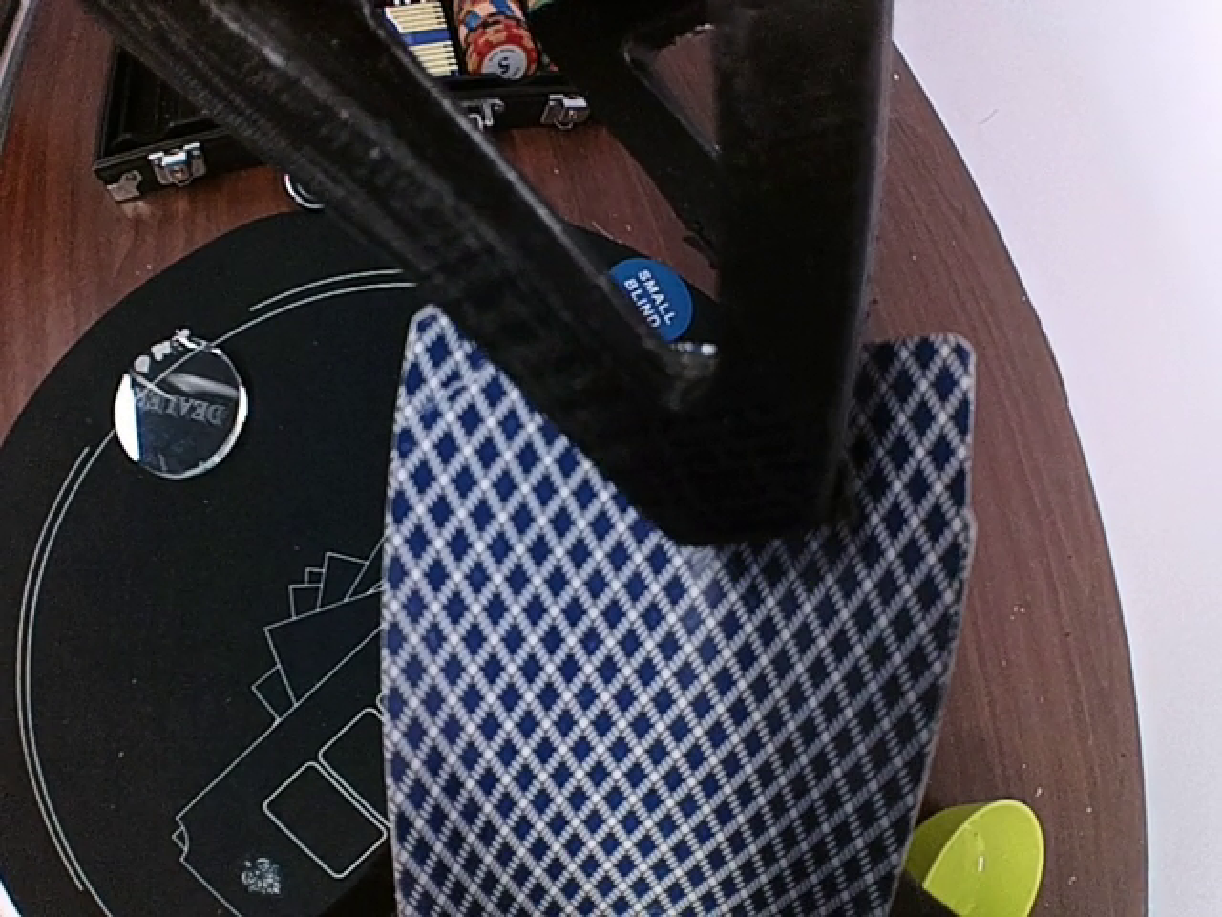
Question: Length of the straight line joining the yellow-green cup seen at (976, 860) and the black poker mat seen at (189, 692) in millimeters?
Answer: 429 mm

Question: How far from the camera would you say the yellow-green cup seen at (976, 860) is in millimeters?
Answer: 298 mm

